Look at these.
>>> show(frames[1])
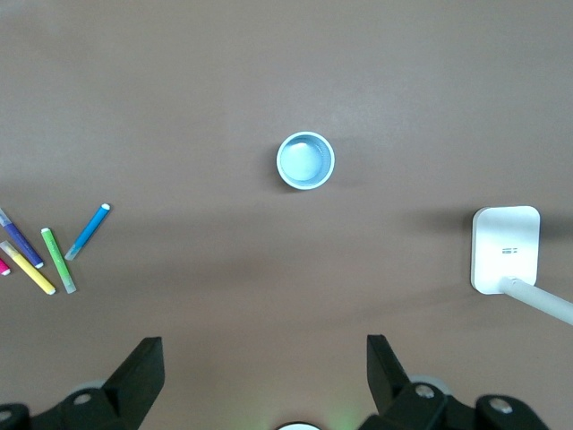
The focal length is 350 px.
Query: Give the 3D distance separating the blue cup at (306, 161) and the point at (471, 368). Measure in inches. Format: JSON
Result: {"value_in": 21.1}
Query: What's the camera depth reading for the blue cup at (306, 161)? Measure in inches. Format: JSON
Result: {"value_in": 24.8}
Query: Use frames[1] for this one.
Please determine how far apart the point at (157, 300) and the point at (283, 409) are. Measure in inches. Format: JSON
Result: {"value_in": 13.6}
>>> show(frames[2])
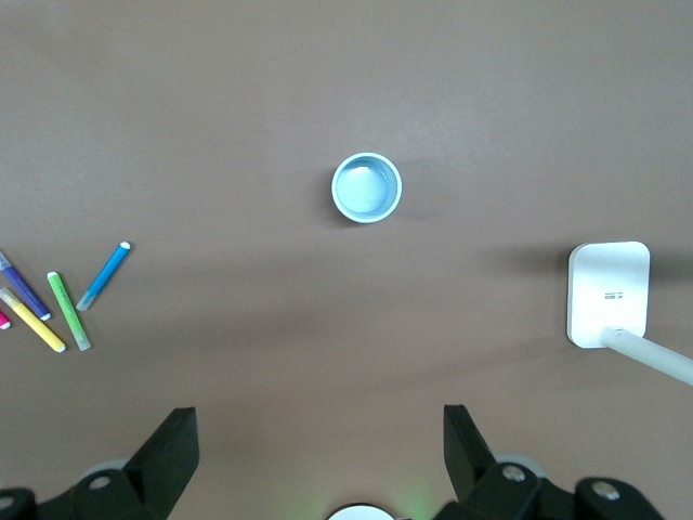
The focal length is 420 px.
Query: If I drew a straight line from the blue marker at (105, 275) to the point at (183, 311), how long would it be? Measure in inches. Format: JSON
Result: {"value_in": 5.0}
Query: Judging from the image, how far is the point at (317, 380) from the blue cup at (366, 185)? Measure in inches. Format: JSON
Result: {"value_in": 12.8}
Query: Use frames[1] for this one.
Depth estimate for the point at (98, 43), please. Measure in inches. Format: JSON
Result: {"value_in": 23.9}
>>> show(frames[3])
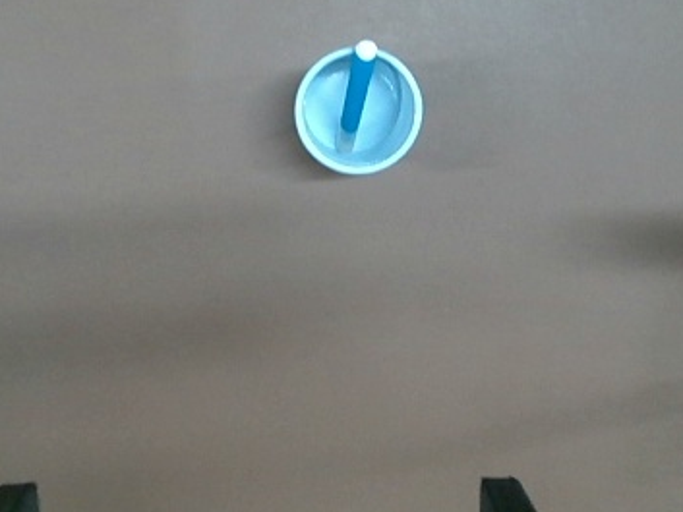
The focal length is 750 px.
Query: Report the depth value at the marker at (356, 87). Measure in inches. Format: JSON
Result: {"value_in": 21.3}
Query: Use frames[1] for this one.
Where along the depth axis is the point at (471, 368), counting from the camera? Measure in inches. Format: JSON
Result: {"value_in": 27.5}
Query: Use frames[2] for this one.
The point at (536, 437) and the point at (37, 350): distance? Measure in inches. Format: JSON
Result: {"value_in": 33.2}
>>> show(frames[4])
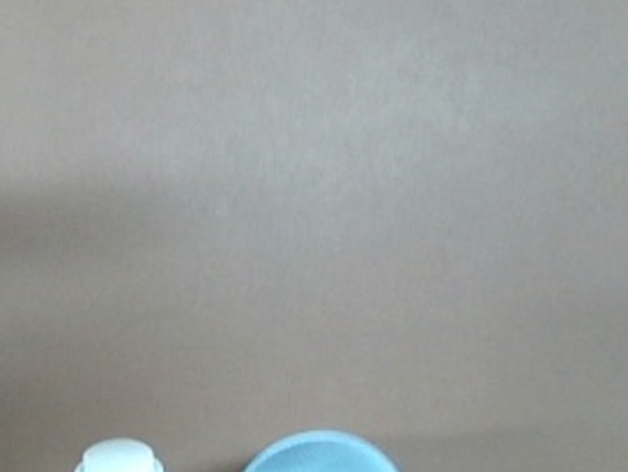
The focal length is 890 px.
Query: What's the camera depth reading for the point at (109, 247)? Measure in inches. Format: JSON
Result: {"value_in": 14.5}
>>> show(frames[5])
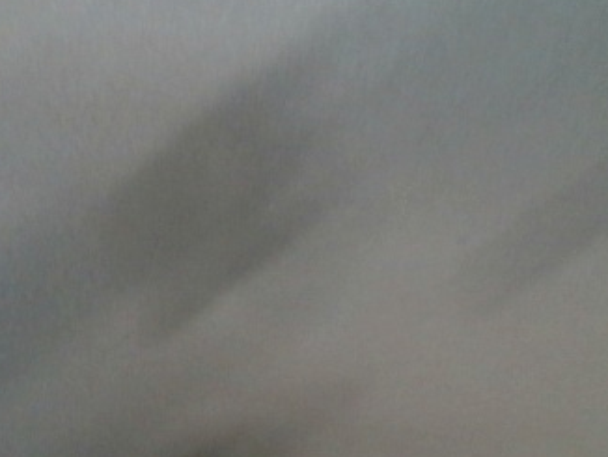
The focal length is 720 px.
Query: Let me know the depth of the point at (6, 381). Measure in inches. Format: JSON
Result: {"value_in": 8.3}
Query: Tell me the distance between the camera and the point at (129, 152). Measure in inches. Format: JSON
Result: {"value_in": 7.8}
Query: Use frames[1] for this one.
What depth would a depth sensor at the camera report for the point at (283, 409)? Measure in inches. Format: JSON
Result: {"value_in": 28.3}
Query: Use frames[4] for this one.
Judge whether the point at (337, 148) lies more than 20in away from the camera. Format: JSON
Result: {"value": false}
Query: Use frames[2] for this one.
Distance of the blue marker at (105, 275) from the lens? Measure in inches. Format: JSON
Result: {"value_in": 25.3}
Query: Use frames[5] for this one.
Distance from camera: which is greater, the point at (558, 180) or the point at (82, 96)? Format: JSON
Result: {"value": "point at (558, 180)"}
